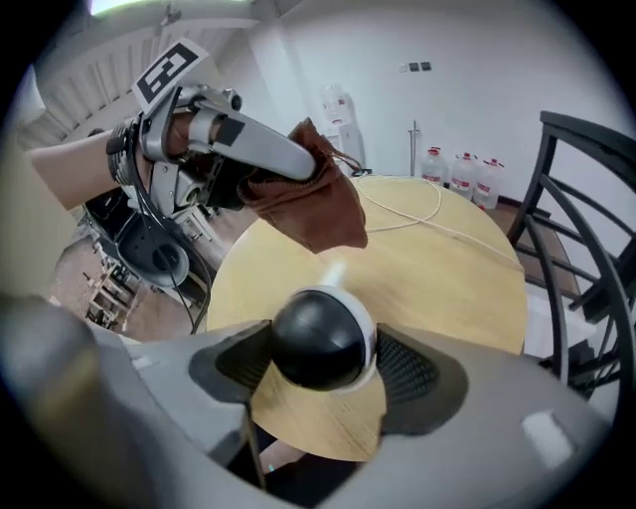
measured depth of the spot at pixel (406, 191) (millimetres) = 312
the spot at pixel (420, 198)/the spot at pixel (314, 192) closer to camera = spot at pixel (314, 192)
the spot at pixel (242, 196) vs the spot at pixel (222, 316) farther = spot at pixel (222, 316)
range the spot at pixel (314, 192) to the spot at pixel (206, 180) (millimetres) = 99
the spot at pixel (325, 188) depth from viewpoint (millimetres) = 119
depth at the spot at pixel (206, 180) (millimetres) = 107
